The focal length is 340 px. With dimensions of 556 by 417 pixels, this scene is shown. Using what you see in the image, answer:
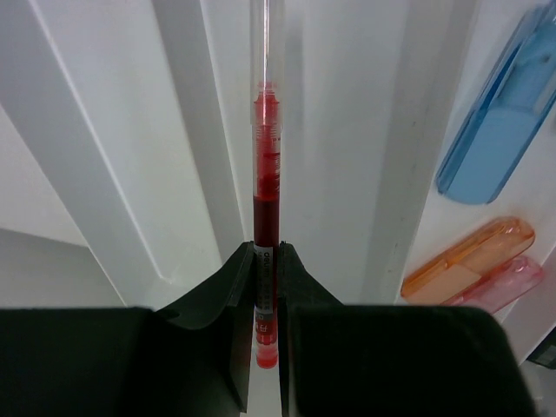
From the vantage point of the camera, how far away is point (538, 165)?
0.495 ft

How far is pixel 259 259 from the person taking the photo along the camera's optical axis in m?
0.12

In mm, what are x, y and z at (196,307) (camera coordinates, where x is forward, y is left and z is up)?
(78, 19, -23)

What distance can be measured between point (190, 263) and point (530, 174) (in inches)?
9.13

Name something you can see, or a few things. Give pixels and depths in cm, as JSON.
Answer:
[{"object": "blue highlighter", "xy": [499, 130], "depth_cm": 13.5}, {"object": "pink highlighter", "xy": [512, 282], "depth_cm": 18.8}, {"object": "orange highlighter", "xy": [465, 261], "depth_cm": 18.8}]

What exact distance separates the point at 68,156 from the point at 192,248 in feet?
0.35

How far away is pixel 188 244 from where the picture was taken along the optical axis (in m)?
0.26

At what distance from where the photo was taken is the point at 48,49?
0.17 metres

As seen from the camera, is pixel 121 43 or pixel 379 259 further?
pixel 379 259

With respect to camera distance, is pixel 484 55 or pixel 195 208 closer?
pixel 484 55

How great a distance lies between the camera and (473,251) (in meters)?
0.18

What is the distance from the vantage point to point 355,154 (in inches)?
6.71

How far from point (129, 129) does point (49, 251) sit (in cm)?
27.4

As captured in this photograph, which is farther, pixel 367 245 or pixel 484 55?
pixel 367 245

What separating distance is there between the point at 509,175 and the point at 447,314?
0.468ft

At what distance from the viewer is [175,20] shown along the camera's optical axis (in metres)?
0.15

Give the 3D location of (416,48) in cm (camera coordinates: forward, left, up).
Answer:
(13.2, -5.3, 6.3)

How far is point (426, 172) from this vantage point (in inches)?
6.53
